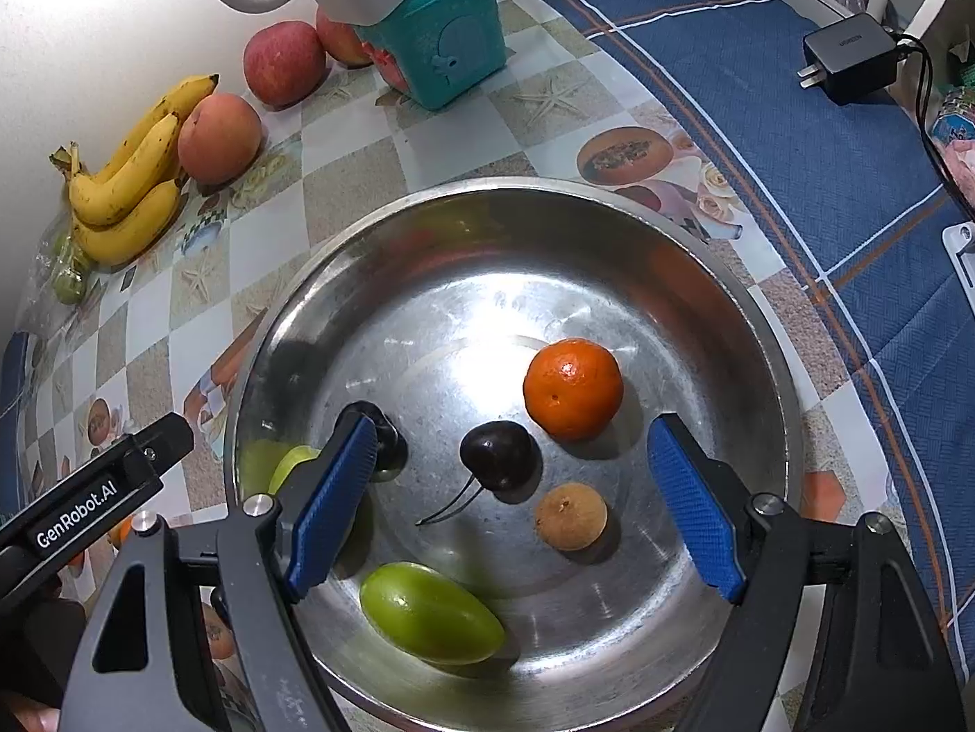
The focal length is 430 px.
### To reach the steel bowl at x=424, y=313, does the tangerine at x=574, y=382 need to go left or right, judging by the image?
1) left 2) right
1

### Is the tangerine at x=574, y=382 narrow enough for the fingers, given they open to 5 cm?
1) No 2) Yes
2

